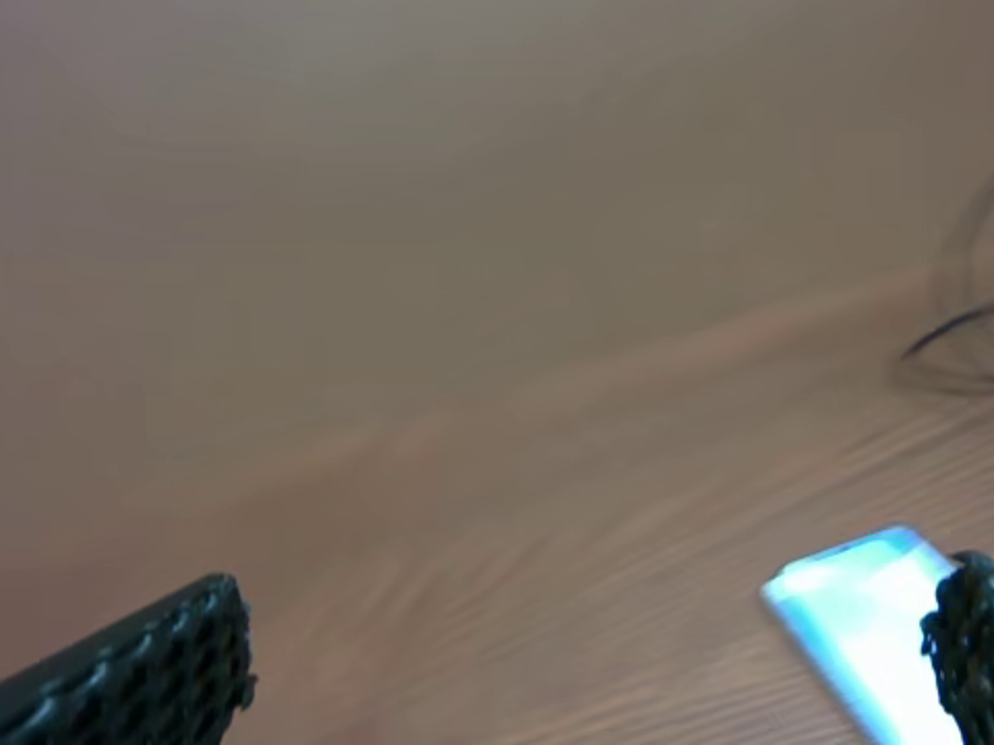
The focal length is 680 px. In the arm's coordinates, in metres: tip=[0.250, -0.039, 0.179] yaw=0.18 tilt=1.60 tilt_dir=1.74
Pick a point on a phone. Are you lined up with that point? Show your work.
Phone: at (852, 597)
Spot straight below the gripper: below the image
Gap right in the image ≈ 0.102 m
Gap up in the image ≈ 0.170 m
Image right, in the arm's axes = (cos(yaw), sin(yaw)) = (cos(0.18), sin(0.18)) = (0.984, 0.179)
Image up, in the arm's axes = (-sin(yaw), cos(yaw)) = (-0.179, 0.984)
Move = gap right × image right + gap up × image up = 0.102 × (0.984, 0.179) + 0.170 × (-0.179, 0.984) = (0.070, 0.186) m
Target = tip + move = (0.250, -0.039) + (0.070, 0.186) = (0.320, 0.147) m
Length of the move = √(0.070² + 0.186²) = 0.199 m
Lined up (within 0.02 m)? 0.199 ≥ 0.02, so no
